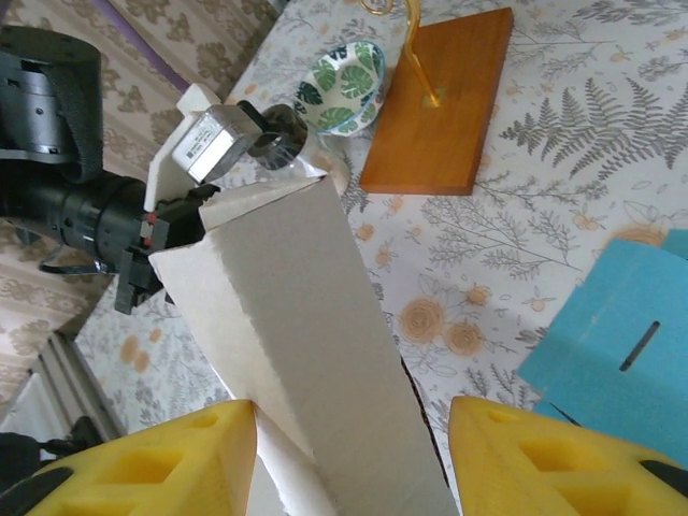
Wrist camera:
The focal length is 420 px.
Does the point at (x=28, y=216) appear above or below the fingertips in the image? In the image, the point at (x=28, y=216) is above the fingertips.
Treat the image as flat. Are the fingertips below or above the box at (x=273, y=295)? In the image, the fingertips are below the box at (x=273, y=295).
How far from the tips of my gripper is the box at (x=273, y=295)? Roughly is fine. Distance from the claw tips to the box at (x=273, y=295) is estimated at 3 centimetres.
